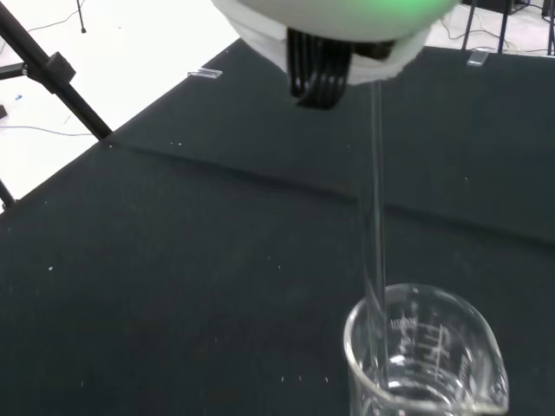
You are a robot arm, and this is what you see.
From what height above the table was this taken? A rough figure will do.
304 mm
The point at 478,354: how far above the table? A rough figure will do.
82 mm
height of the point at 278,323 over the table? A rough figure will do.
0 mm
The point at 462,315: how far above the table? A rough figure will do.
93 mm
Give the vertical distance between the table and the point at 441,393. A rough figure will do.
29 mm
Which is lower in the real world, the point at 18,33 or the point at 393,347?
the point at 393,347
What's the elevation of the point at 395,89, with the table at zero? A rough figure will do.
0 mm
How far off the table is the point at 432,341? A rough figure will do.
67 mm
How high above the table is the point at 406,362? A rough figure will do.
46 mm
